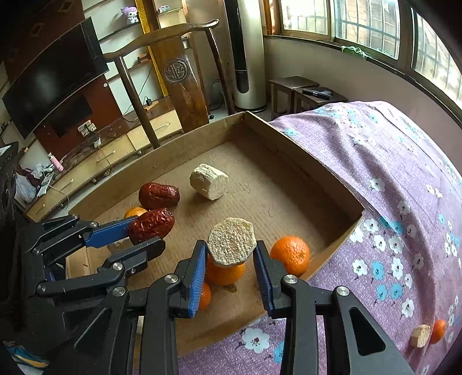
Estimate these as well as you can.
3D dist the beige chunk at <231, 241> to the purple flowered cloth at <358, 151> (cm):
26.4
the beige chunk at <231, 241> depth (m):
0.110
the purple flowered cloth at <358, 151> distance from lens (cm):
22.7
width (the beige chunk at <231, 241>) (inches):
1.2
